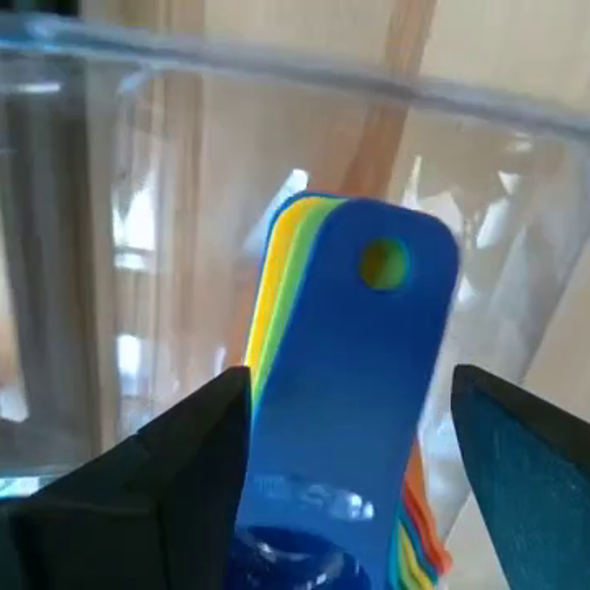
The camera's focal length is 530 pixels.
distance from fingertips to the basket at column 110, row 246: 4.4 inches
